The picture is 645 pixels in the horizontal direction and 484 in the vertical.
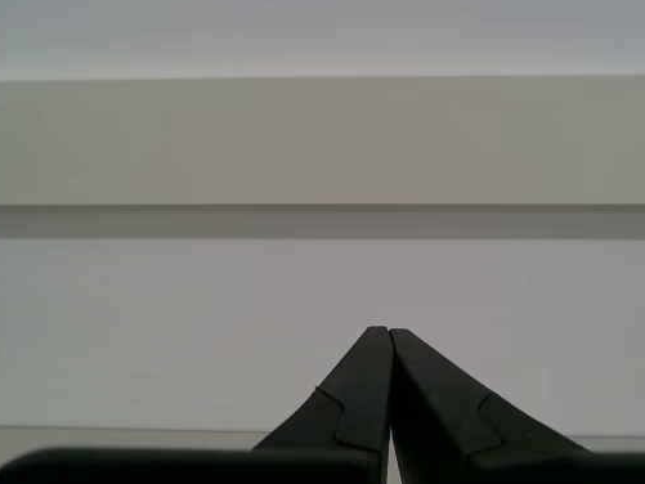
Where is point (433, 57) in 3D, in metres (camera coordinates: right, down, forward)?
(0.101, -0.168, 0.454)

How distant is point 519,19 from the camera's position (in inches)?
17.27

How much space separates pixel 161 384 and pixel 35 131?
0.310 m

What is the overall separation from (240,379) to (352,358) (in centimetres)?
53.3

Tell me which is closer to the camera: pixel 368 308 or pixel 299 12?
pixel 299 12

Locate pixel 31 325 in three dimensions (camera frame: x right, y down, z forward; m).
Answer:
(-0.341, 0.098, 0.592)

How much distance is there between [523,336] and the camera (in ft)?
1.790

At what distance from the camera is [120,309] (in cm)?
57.7

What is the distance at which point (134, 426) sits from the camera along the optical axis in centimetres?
61.6

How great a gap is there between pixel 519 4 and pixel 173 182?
1.182 ft

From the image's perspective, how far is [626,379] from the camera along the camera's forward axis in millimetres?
548

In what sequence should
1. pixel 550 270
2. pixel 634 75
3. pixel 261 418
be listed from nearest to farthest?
pixel 634 75, pixel 550 270, pixel 261 418

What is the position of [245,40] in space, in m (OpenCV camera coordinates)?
(-0.071, -0.186, 0.467)

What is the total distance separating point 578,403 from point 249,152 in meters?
0.468

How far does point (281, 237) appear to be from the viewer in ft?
1.755

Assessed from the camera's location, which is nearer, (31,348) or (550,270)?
(550,270)

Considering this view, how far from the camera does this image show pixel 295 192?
1.606 feet

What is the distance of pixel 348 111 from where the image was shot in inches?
18.16

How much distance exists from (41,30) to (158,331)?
1.074 feet

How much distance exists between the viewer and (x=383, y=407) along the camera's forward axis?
2.67 inches

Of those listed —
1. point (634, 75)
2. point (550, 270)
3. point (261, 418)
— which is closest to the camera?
point (634, 75)

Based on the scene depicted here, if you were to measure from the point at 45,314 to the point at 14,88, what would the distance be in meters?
0.253

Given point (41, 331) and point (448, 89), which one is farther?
point (41, 331)
